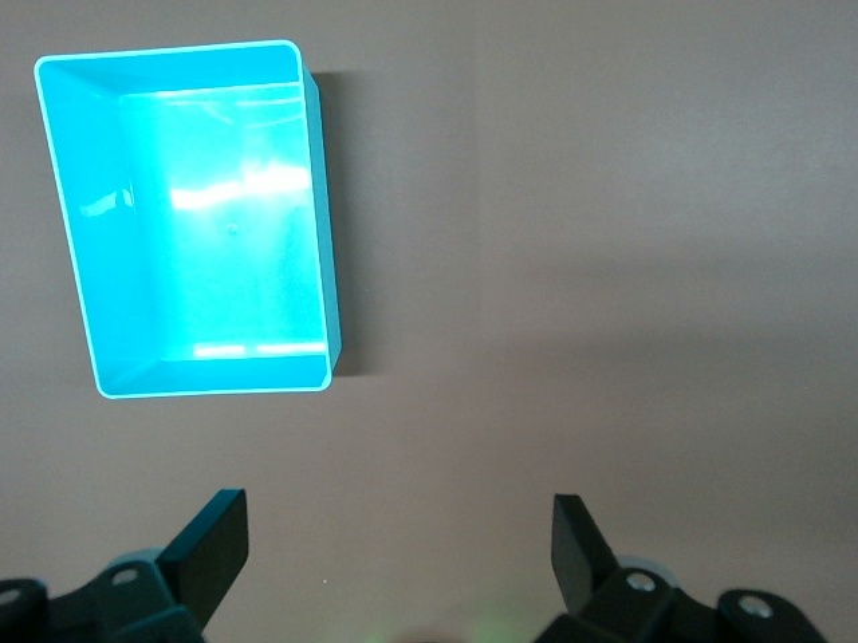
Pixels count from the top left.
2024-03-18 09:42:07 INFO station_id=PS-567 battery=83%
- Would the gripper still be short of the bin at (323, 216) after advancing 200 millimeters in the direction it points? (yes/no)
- Yes
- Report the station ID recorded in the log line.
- The station ID is PS-567.
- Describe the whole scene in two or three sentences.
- An empty, bright blue rectangular container sits on a plain grey-brown surface, seen from above. Light reflects off its shiny inside, and it casts a shadow to its right. Two black gripper fingers reach in from the bottom corners of the view.
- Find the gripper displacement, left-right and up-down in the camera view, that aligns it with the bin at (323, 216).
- Left by 104 millimeters and up by 144 millimeters
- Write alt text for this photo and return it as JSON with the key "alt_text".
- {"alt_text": "Overhead view of an empty bright blue container on a plain surface, with two black gripper fingers at the bottom edge."}
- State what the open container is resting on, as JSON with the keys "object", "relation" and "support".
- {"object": "blue container", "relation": "on", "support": "plain grey-brown surface"}
